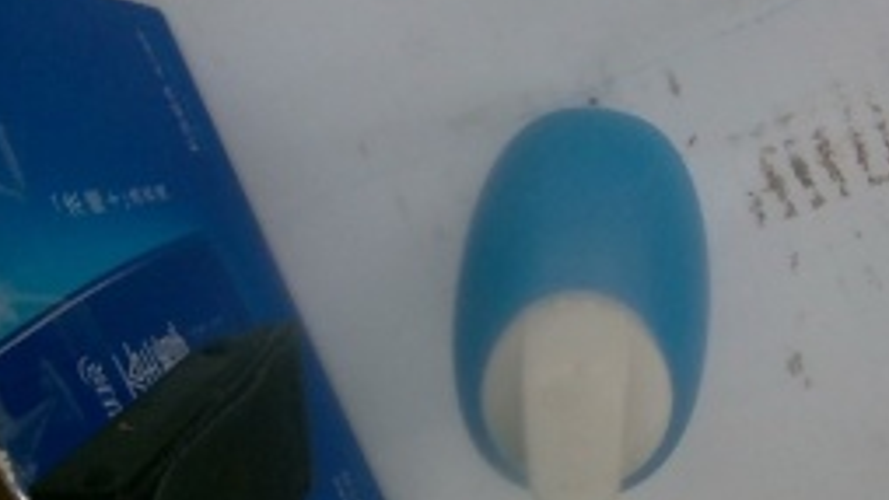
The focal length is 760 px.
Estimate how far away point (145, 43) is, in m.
0.275
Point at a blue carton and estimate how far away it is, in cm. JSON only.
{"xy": [96, 239], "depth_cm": 21.4}
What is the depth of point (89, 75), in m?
0.237
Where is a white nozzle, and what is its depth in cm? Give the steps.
Position in the image: (575, 414)
Edges: (508, 474), (641, 317)
Size in pixels = sqrt((641 - 508)**2 + (474 - 317)**2) = 206 px
True size ~ 3.5 cm
Depth = focal length * true size / size in pixels = 760 * 3.5 / 206 = 12.9 cm
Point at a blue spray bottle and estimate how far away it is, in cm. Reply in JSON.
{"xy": [582, 309], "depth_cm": 13.0}
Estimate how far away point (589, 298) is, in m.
0.132
